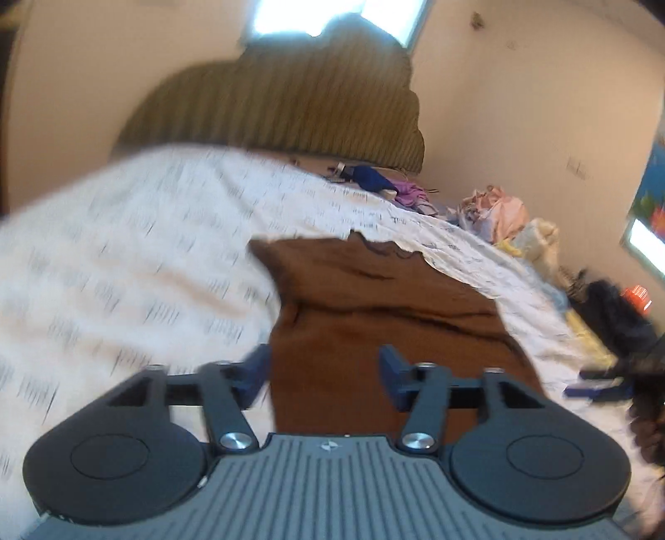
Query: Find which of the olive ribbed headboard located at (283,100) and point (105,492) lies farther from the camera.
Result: The olive ribbed headboard located at (283,100), it's more distant.
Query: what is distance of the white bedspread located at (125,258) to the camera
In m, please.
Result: 0.288 m from the camera.
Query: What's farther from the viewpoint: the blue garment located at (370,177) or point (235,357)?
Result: It's the blue garment located at (370,177).
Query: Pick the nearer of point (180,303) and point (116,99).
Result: Going with point (180,303).
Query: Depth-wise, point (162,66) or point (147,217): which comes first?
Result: Point (147,217), by the look of it.
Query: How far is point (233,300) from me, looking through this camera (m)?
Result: Estimated at 0.314 m.
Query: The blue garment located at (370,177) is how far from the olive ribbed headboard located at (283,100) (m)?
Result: About 0.471 m apart.
